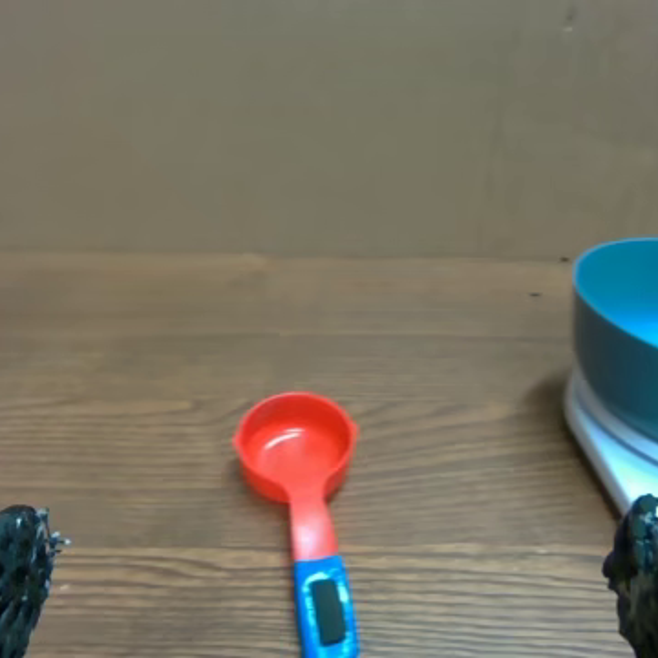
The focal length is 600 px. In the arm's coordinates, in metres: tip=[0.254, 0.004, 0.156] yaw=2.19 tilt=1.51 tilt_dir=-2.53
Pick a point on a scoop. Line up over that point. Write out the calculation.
Scoop: at (297, 448)
Spot straight below the gripper: below the image
Offset right in the image ~ -0.018 m
Offset up in the image ~ 0.196 m
Image right, in the arm's axes = (cos(yaw), sin(yaw)) = (cos(2.19), sin(2.19)) = (-0.580, 0.814)
Image up, in the arm's axes = (-sin(yaw), cos(yaw)) = (-0.814, -0.580)
Move = offset right * image right + offset up * image up = -0.018 * (-0.580, 0.814) + 0.196 * (-0.814, -0.580) = (-0.149, -0.128) m
New position = tip + move = (0.254, 0.004) + (-0.149, -0.128) = (0.105, -0.124) m
Distance to move = sqrt((-0.149)**2 + (-0.128)**2) = 0.196 m
Lined up already (within 0.02 m)? 0.196 >= 0.02, so no
